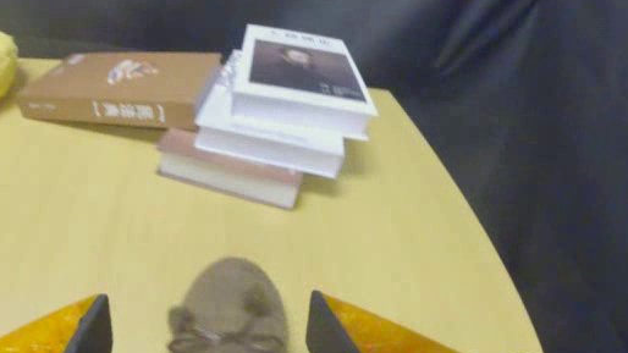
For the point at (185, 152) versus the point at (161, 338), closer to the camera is the point at (161, 338).
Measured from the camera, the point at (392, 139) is 56.3 cm away.
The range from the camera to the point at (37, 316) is 24.5 cm.
